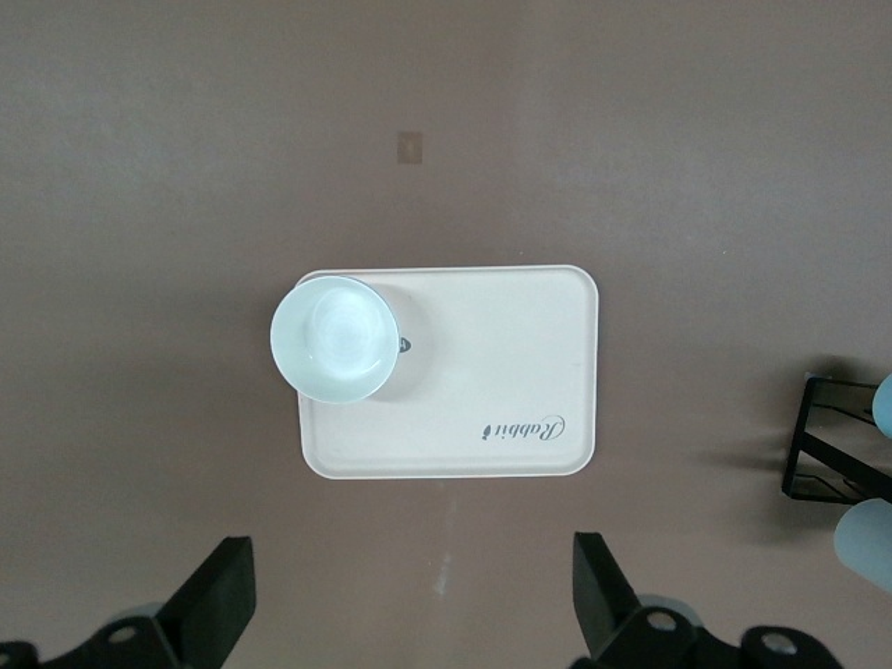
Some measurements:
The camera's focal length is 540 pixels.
Which way is the white bowl near <336, 336>, left or right of the gripper jaws?
Left
Is the cream tray near <474, 404> less than 19 centimetres away from the gripper tips or not?
No
In the wrist camera image, does the gripper need to move up or down to point straight at the white bowl near <336, 336>?
Up
Forward gap along the tool axis between gripper tips and the white bowl near <336, 336>? A rough figure will do. Say it as you would aloud.
Thirty-eight centimetres
